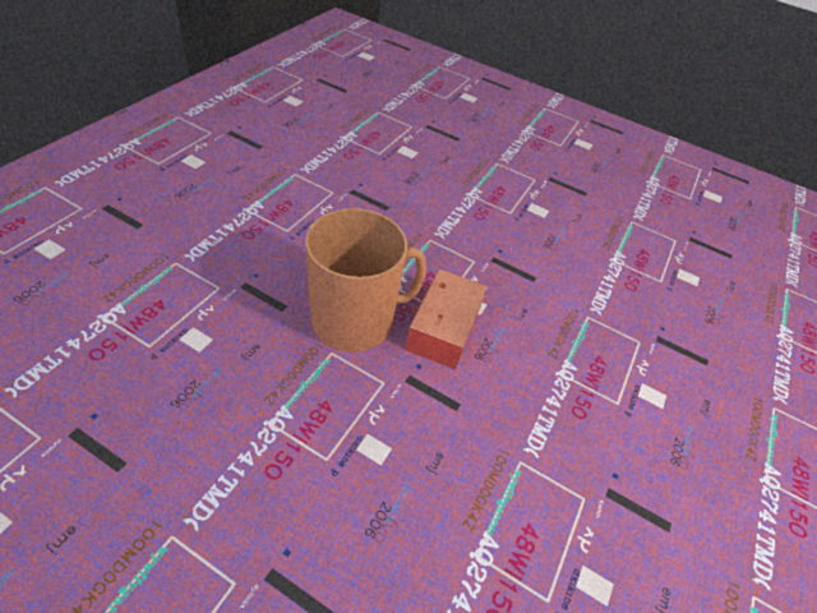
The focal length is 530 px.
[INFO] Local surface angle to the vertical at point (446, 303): 90 degrees
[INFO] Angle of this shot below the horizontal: 49 degrees
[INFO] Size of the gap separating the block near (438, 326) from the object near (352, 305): 9 millimeters
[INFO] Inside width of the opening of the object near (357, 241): 91 millimeters
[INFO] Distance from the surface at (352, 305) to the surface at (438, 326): 98 millimeters
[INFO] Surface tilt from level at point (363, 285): 90 degrees
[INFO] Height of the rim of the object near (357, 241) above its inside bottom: 115 millimeters
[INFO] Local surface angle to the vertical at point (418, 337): 1 degree
